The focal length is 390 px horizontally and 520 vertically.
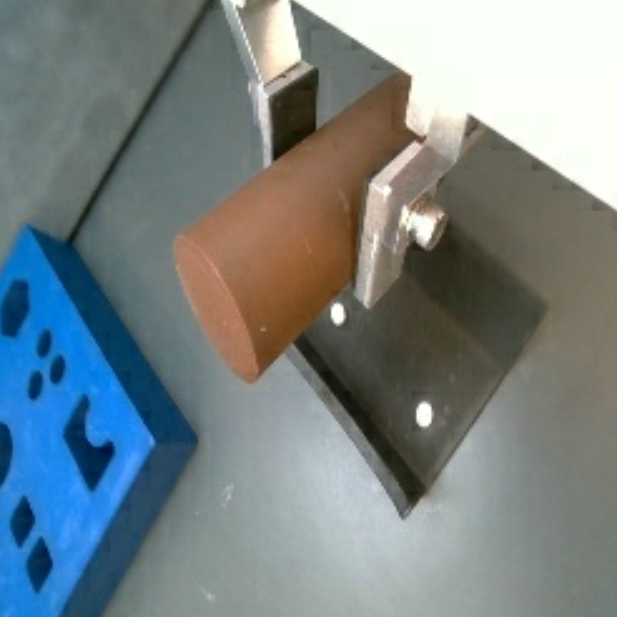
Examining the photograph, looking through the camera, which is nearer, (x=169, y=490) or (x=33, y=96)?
(x=169, y=490)

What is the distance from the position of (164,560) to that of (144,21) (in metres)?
0.365

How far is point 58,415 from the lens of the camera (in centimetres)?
30.3

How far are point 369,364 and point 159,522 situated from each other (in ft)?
0.643

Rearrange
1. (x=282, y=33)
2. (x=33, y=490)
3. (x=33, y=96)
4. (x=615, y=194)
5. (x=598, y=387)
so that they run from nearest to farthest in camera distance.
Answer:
(x=615, y=194), (x=282, y=33), (x=598, y=387), (x=33, y=490), (x=33, y=96)

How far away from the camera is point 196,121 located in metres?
0.371

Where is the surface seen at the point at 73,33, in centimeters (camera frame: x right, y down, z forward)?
(-21.8, -19.2, 36.1)

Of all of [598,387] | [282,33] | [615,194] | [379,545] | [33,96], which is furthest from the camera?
[33,96]

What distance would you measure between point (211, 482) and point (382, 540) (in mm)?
132

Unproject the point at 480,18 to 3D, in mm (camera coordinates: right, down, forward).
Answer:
(29, -37, 66)

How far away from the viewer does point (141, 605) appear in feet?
0.998

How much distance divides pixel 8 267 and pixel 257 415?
0.875ft

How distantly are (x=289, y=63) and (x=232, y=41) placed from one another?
0.273 m

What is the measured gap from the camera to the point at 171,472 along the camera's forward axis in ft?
0.986

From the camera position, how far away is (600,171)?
0.204ft

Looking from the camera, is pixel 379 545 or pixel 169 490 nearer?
pixel 379 545

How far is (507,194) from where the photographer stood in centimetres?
25.5

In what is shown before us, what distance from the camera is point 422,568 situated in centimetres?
23.6

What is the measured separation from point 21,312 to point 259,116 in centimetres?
34.7

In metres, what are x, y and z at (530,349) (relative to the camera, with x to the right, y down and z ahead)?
(0.133, 0.019, 0.235)

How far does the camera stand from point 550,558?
0.214 m

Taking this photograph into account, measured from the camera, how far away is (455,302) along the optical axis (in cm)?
24.4

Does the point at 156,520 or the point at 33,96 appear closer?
the point at 156,520
